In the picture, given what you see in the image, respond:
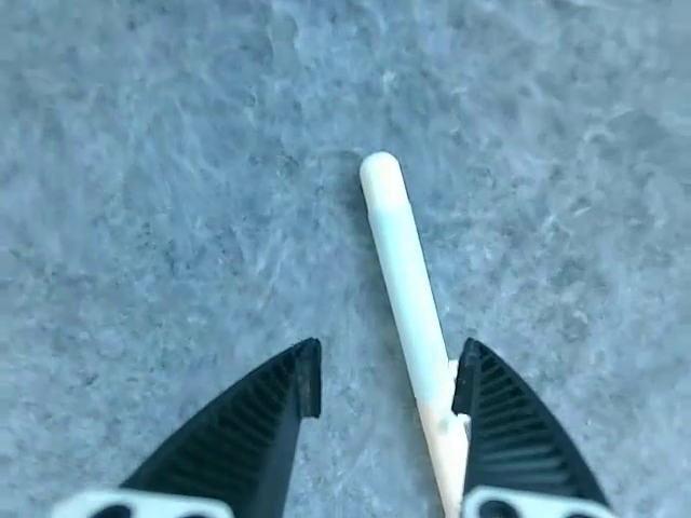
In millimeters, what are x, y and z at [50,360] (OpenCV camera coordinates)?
(-91, 30, 144)

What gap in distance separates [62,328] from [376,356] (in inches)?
3.62

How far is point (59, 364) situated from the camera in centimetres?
14.4

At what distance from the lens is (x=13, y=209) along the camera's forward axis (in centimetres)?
13.5

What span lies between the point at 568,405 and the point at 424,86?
10.2 centimetres

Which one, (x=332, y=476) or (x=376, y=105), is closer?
(x=376, y=105)

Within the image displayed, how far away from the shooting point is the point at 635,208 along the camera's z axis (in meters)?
0.14

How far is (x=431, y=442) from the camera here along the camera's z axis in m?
0.14

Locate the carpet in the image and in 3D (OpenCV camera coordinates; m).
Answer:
(130,162), at (-0.062, -0.027, 0.133)

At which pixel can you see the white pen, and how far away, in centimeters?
(405, 281), 13.1 centimeters

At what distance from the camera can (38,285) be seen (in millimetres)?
140

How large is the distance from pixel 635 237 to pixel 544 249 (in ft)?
0.08

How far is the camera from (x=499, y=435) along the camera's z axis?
0.09 metres

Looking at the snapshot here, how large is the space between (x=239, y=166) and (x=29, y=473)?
0.12 m

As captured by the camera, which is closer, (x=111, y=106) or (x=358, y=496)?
(x=111, y=106)

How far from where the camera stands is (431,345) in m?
0.13

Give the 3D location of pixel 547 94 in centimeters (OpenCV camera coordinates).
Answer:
(5.0, -4.4, 13.0)

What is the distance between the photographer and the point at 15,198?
0.442 ft
